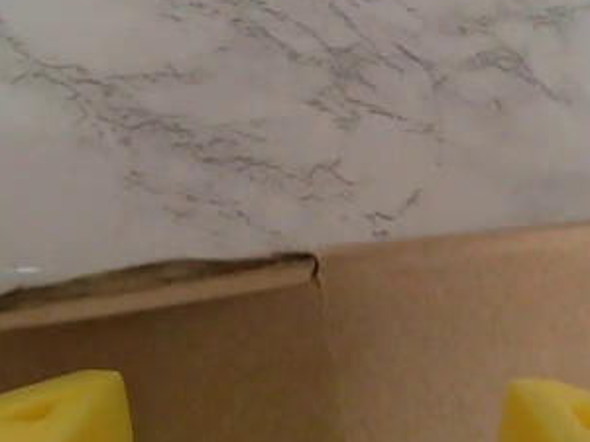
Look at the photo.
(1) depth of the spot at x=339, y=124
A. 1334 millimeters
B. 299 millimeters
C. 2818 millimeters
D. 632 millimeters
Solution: B.
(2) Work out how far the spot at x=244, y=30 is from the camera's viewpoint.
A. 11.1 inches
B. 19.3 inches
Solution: A.
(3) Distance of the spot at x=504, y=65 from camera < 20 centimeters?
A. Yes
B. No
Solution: B.
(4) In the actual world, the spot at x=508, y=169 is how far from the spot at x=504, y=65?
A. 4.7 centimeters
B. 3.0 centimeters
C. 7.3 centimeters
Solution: A.
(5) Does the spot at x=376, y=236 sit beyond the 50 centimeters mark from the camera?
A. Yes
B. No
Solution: B.
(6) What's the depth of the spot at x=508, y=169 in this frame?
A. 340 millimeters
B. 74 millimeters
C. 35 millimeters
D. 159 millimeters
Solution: A.
